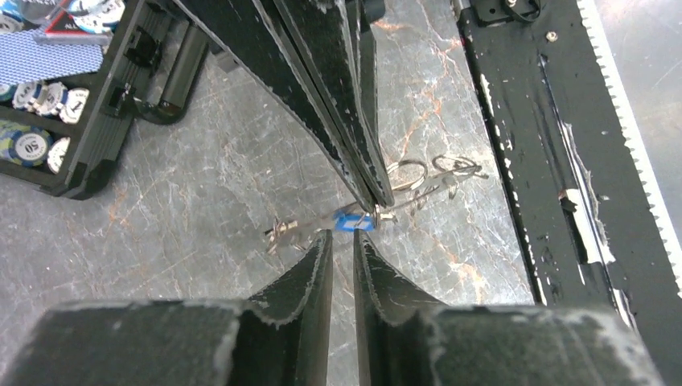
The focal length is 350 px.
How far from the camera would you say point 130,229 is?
0.368 meters

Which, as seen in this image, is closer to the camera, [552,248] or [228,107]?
[552,248]

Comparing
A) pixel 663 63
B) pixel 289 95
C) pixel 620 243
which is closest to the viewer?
pixel 289 95

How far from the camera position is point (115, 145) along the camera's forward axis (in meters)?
0.358

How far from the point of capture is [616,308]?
30.6 centimetres

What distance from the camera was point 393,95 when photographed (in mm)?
361

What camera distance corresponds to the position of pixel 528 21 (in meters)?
0.350

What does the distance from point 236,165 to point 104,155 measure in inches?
5.13

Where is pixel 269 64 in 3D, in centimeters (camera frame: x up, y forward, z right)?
(3.9, 10.4, -2.3)

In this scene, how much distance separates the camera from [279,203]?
355 millimetres

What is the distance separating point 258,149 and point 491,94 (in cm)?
24.6

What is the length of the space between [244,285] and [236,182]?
0.348 feet

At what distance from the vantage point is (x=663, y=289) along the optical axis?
30.3 cm

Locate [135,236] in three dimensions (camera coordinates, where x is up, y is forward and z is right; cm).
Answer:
(-4.4, 36.6, -22.3)

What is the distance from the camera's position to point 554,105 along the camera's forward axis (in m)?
0.340

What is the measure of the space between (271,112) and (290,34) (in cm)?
28.0

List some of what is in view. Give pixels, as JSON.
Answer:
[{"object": "keyring", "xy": [377, 216]}, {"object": "blue-headed key", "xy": [351, 221]}]

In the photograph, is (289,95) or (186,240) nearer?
(289,95)
